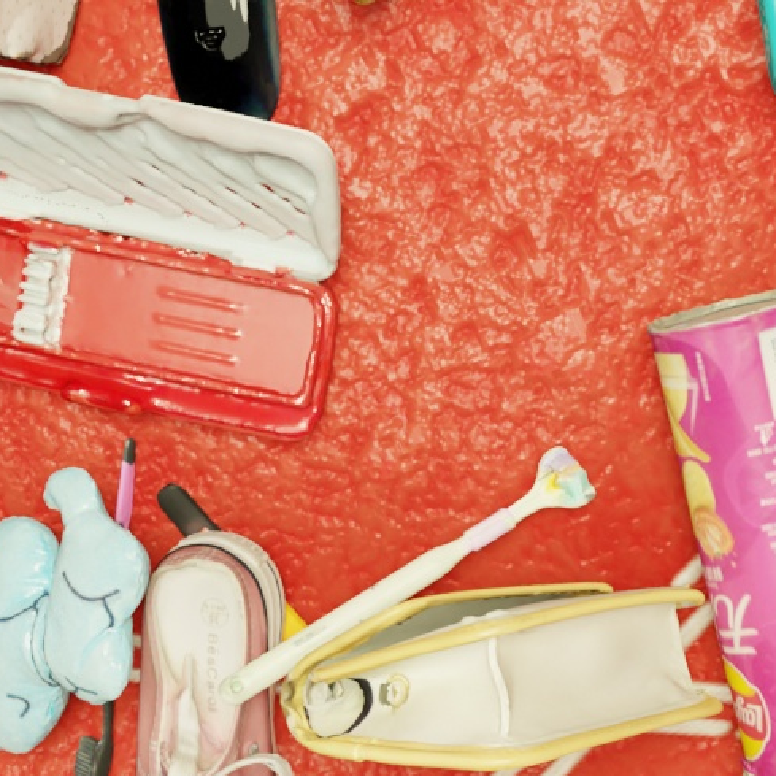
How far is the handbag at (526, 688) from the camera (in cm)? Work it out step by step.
Edge pixels: (278, 699), (688, 666)
True span across the view ≈ 17.3 cm
Apparent span = √((688 - 278)² + (699 - 666)²) = 411 px
Focal length ≈ 1460 px
Distance = focal length · true span / apparent span = 1460 · 17.3 / 411 = 61.5 cm
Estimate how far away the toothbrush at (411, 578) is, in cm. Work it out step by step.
Edge pixels: (228, 702), (582, 467)
True span across the view ≈ 18.6 cm
Apparent span = √((582 - 228)² + (702 - 467)²) = 425 px
Distance = focal length · true span / apparent span = 1460 · 18.6 / 425 = 63.9 cm
